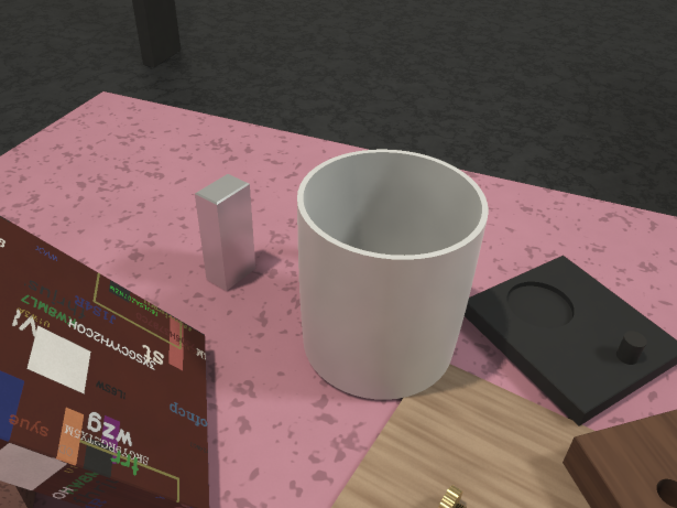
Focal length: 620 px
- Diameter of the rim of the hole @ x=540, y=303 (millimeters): 37
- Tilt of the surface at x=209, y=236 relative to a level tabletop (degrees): 90
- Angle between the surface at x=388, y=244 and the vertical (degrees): 2
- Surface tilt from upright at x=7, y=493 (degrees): 0
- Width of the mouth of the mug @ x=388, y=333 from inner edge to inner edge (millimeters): 79
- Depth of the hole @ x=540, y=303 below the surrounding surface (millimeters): 3
